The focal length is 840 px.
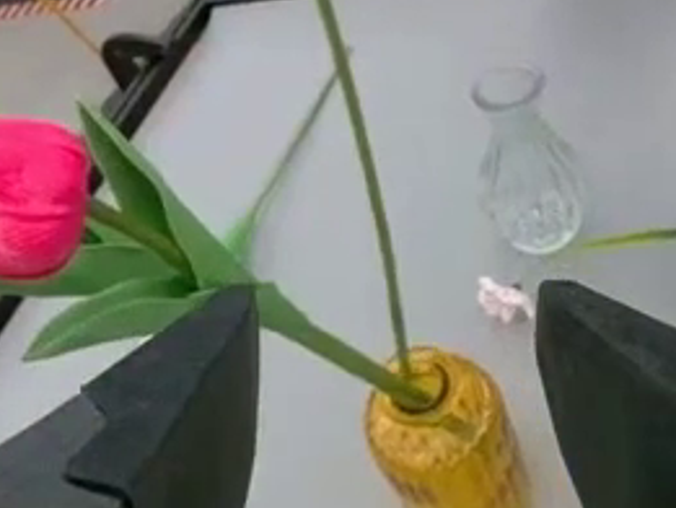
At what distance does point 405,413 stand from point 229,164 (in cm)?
33.7

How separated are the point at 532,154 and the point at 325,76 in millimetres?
269

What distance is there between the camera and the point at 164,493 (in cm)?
6.8

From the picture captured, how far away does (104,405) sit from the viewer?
0.241 feet

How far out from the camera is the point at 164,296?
0.260 m

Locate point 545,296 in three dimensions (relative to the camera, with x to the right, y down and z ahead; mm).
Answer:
(26, 5, 106)

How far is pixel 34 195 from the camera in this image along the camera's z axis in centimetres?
17.3

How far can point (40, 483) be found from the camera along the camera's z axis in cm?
6.1

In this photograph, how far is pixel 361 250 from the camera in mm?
536

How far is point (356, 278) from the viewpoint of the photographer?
52.1cm

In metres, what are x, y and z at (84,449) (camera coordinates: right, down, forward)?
(-0.020, 0.015, 0.066)

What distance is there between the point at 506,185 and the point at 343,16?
0.326 meters

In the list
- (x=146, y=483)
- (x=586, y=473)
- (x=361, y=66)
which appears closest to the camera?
(x=146, y=483)

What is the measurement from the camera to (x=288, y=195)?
59.2 cm

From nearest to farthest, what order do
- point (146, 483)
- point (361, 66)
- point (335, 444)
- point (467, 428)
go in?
point (146, 483)
point (467, 428)
point (335, 444)
point (361, 66)

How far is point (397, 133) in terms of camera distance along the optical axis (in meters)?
0.597

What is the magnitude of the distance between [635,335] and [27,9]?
3.349 m

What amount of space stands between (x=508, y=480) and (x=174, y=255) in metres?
0.195

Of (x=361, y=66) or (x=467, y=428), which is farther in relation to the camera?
(x=361, y=66)

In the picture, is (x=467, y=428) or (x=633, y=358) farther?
(x=467, y=428)

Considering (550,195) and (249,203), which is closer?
(550,195)

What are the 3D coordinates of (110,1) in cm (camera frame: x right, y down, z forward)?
(-80.6, -89.1, 287.6)

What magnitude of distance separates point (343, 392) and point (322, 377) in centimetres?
1.8
